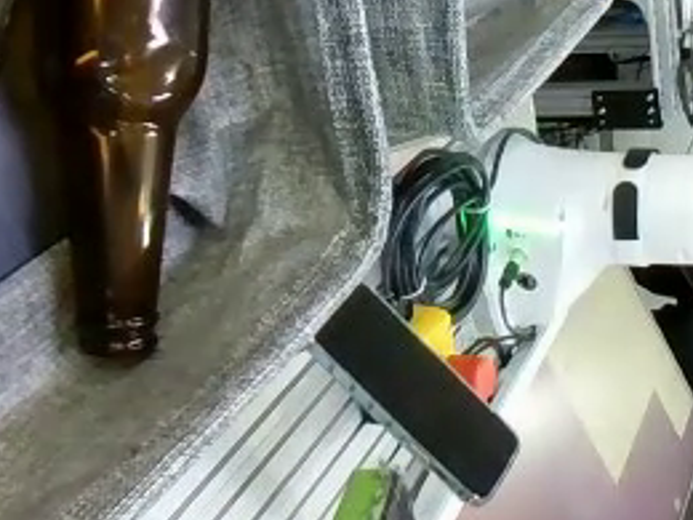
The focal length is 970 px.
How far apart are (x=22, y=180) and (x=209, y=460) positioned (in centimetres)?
36.1

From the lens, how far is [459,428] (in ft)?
1.992

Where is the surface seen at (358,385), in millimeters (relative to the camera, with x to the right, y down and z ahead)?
(6, 76, 586)

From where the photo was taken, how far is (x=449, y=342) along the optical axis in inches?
30.74

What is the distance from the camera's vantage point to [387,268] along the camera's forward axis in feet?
2.607

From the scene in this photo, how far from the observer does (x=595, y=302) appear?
114.6 centimetres

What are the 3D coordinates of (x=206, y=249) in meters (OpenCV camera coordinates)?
(-0.051, -0.004, 0.349)

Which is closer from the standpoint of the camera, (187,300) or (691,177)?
(187,300)

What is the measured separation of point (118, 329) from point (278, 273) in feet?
0.194

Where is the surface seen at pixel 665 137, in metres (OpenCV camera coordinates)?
(0.671, -0.260, 1.960)

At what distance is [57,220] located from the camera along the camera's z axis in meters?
0.305

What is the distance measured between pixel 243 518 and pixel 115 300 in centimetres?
39.4

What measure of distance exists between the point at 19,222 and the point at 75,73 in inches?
2.03

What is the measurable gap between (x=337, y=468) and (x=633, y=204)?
14.45 inches

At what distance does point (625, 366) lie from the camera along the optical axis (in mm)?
1158

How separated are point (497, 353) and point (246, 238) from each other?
2.226ft

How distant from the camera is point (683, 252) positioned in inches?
33.91

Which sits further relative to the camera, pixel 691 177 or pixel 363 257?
pixel 691 177

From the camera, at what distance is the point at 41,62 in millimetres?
289

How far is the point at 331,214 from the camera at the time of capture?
34.1cm
